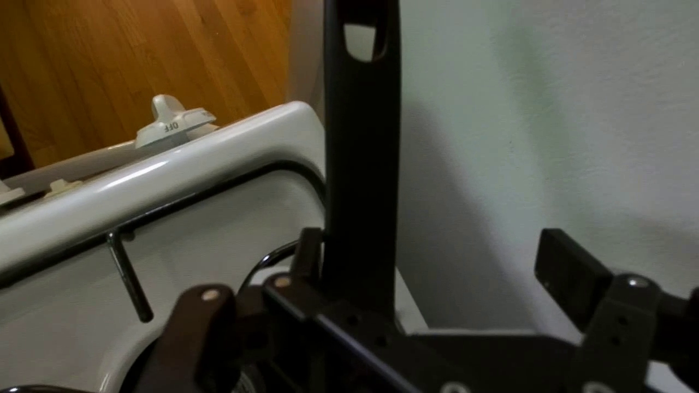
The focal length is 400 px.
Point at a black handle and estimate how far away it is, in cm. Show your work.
Position in the image: (362, 82)
Opposite edges: (326, 157), (398, 157)
Apparent size = 398 − 326 = 72 px
Real size ≈ 2.8 cm
Depth = focal length × real size / apparent size = 400 × 2.8 / 72 = 15.6 cm
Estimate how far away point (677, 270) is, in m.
0.177
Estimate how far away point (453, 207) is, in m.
0.331
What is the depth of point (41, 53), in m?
1.153
